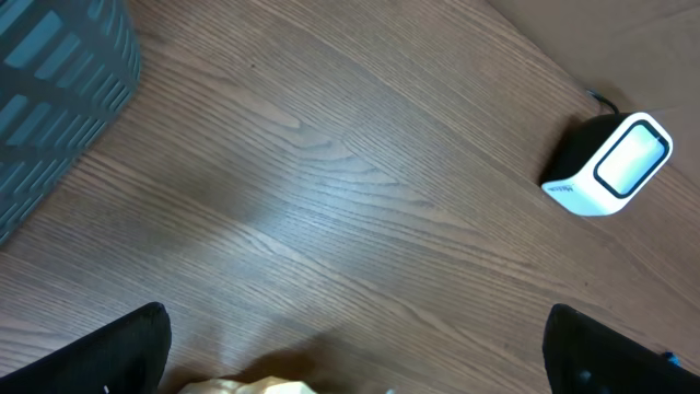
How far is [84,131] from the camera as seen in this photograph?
275mm

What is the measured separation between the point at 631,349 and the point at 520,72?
47.2 cm

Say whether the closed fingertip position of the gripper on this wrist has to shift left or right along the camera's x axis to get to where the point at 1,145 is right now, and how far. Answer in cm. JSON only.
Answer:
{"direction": "left", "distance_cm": 17.6}

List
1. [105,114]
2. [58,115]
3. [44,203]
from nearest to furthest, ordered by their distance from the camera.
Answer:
[58,115]
[105,114]
[44,203]

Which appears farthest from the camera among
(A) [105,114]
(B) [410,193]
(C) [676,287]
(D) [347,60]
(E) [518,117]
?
(C) [676,287]

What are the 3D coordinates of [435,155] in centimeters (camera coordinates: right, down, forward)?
(10.1, -5.1, 43.3)

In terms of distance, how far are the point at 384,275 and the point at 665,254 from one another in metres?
0.502

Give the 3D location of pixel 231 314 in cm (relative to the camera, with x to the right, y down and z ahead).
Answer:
(-12.6, 12.1, 36.9)

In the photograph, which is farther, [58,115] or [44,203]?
[44,203]

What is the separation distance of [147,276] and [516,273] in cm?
44.7

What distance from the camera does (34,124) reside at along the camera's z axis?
7.59 inches

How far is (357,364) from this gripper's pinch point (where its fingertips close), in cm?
36.1

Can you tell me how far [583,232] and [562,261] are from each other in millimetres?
55

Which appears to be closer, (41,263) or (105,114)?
(105,114)

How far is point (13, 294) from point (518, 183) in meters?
0.557

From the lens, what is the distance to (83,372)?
0.067m

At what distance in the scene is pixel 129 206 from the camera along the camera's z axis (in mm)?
333

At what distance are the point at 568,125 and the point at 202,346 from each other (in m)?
0.540

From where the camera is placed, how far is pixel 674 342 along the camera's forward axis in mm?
598

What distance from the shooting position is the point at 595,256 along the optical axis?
20.80 inches

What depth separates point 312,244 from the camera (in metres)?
0.390

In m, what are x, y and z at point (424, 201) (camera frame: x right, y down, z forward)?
(0.088, 0.005, 0.432)

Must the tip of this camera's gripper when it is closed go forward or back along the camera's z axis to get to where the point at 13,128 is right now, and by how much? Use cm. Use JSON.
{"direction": "forward", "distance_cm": 8.2}

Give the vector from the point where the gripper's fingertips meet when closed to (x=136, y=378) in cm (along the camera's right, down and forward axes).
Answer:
(-5.0, 0.9, -1.2)

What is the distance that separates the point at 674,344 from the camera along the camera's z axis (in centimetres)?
59.9

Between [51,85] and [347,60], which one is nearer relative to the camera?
[51,85]

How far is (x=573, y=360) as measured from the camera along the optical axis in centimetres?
7.5
